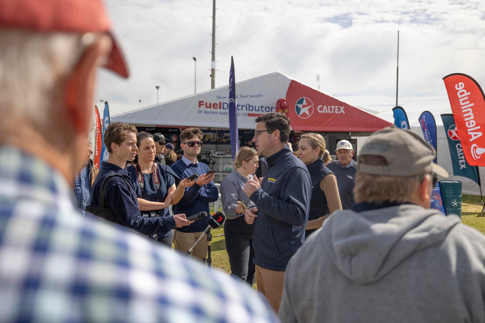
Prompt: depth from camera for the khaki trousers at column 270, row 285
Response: 277.6 centimetres

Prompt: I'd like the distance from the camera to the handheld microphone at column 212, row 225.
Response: 346.2 centimetres

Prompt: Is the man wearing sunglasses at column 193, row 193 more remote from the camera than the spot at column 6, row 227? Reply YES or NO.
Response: YES

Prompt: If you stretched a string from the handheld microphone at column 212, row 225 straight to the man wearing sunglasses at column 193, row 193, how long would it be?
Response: 31.5 centimetres

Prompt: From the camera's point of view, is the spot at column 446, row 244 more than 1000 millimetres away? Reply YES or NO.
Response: YES

